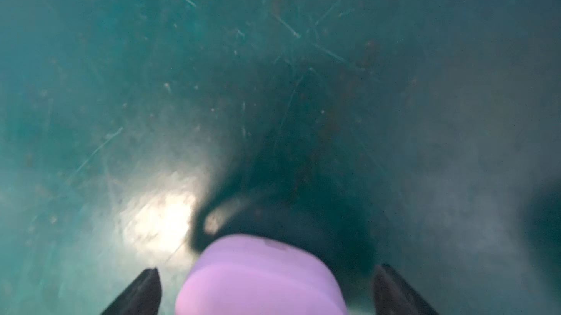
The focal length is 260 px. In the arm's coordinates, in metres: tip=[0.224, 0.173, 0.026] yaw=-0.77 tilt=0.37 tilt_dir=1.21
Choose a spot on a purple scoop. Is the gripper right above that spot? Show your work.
Purple scoop: pixel (260, 307)
Where the gripper would land: (256, 279)
Gap right in the image ~ 0.004 m
Gap up in the image ~ 0.002 m
Image right, in the arm's axes = (cos(yaw), sin(yaw)) = (cos(-0.77), sin(-0.77)) = (0.718, -0.696)
Image up, in the arm's axes = (-sin(yaw), cos(yaw)) = (0.696, 0.718)
Move = gap right * image right + gap up * image up = 0.004 * (0.718, -0.696) + 0.002 * (0.696, 0.718) = (0.004, -0.001) m
New position = tip + move = (0.224, 0.173) + (0.004, -0.001) = (0.228, 0.172) m
Length of the move = sqrt(0.004**2 + (-0.001)**2) = 0.004 m
Lined up (within 0.02 m)? 0.004 < 0.02, so yes
